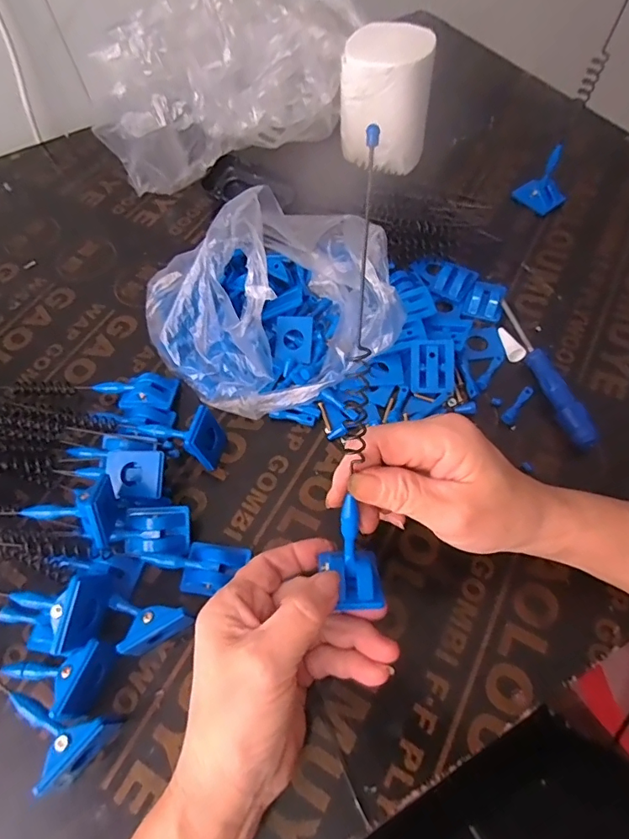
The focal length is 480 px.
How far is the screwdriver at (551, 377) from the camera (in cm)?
38.7
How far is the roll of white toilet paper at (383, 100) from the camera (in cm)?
52.3
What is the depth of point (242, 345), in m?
0.325
